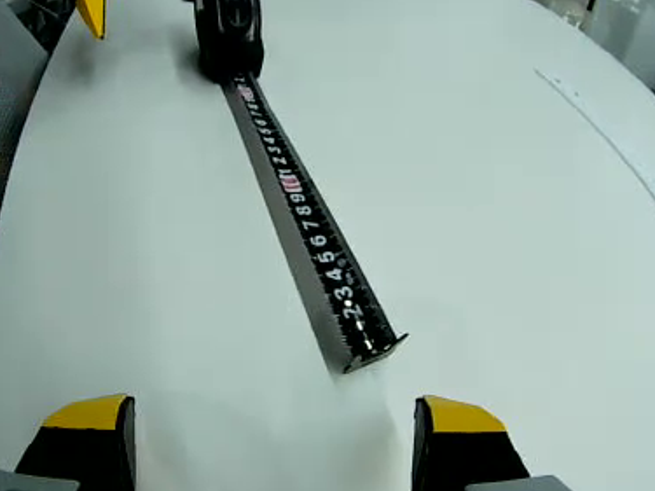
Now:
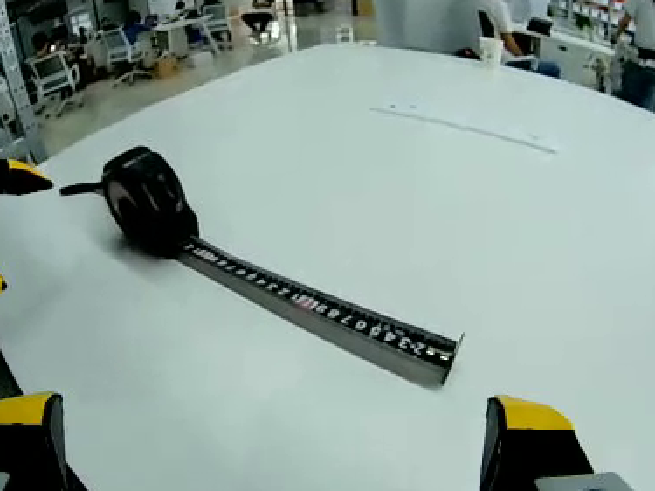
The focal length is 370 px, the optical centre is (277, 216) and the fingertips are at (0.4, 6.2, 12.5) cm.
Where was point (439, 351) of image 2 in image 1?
[368, 334]
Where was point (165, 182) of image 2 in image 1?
[236, 4]
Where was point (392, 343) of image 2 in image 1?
[330, 283]
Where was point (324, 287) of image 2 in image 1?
[321, 181]
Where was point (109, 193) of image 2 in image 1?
[196, 1]
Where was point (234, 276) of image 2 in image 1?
[252, 123]
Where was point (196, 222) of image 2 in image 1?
[261, 62]
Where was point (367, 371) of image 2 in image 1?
[289, 296]
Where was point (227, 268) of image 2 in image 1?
[253, 113]
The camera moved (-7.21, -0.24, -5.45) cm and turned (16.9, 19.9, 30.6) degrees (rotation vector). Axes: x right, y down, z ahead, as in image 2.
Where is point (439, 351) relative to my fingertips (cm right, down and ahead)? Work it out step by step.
In image 1: (368, 334)
Lens distortion: too large to triangulate
Estimated depth ≈ 18.9 cm
Right of the camera ≈ 9.4 cm
Down from the camera ≈ 7.8 cm
Offset = (right, down, depth) - fingertips = (9.4, 7.8, 18.9) - (0.4, 6.2, 12.5) = (9.0, 1.6, 6.4) cm
Between the fingers? no
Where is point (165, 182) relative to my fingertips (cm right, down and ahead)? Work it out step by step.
In image 1: (236, 4)
Lens distortion: large, but it mostly cancels out here
Corrected for the turn = (236, 4) rotated by (-16.9, -19.9, -30.6) degrees = (30, 192)
Disparity in x = 30 - 165 = -135 px
Pixels from centre = 30 - 277 = -247 px
Depth = (focal length * move right - pixels from centre * move ahead) / disparity = (370 * (-7.21) - (-247) * (-5.45)) / (-135) = (-2667.7 - 1346.15) / (-135) = -4013.85 / (-135) = 29.7 cm
Right of the camera ≈ -9.4 cm
Down from the camera ≈ -2.9 cm
Offset = (right, down, depth) - fingertips = (-9.4, -2.9, 29.7) - (0.4, 6.2, 12.5) = (-9.8, -9.1, 17.2) cm
Between the fingers? no
